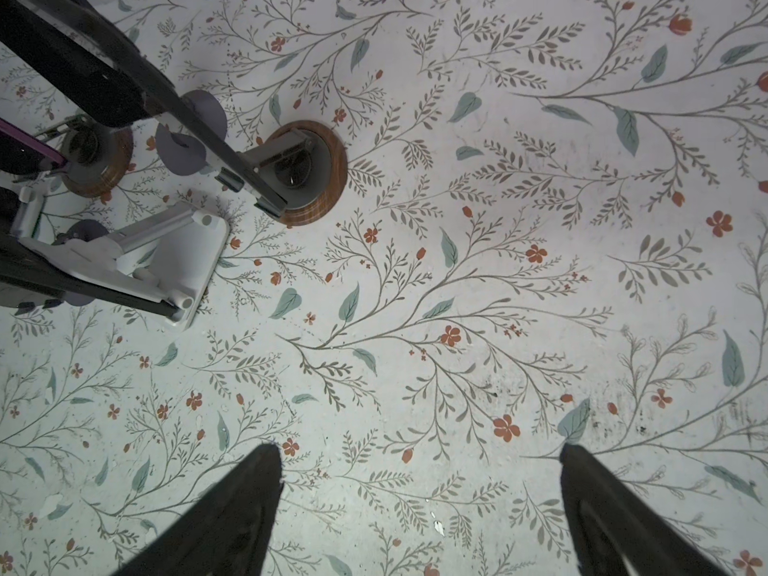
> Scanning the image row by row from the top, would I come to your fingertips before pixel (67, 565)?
yes
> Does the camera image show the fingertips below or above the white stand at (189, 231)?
below
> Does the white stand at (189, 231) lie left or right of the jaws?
left
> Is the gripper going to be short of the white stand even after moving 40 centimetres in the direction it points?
no
